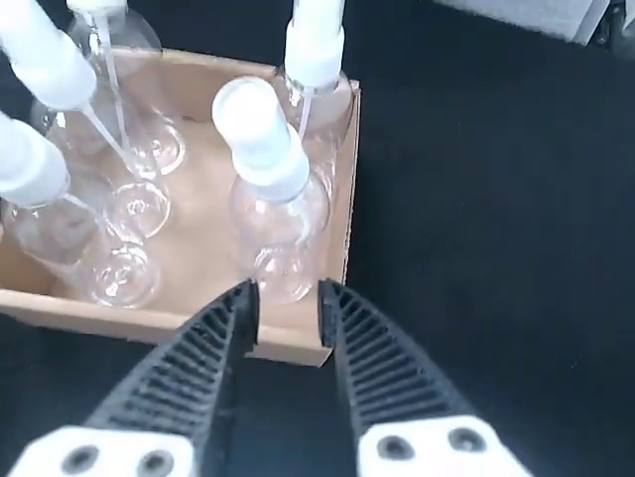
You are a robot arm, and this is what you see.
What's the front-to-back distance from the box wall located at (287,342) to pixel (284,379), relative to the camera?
4.1cm
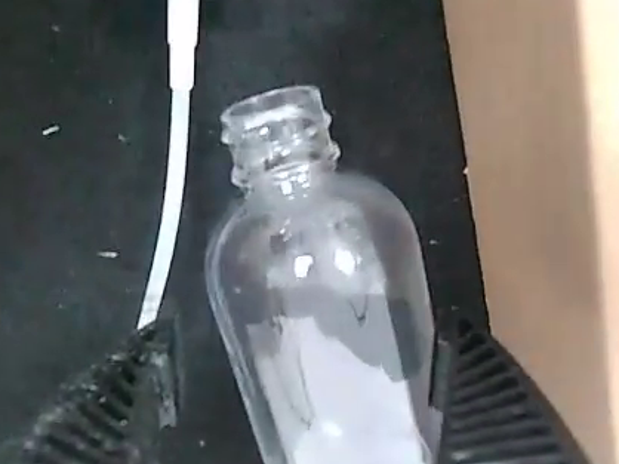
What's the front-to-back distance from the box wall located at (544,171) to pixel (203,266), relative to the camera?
3.1cm
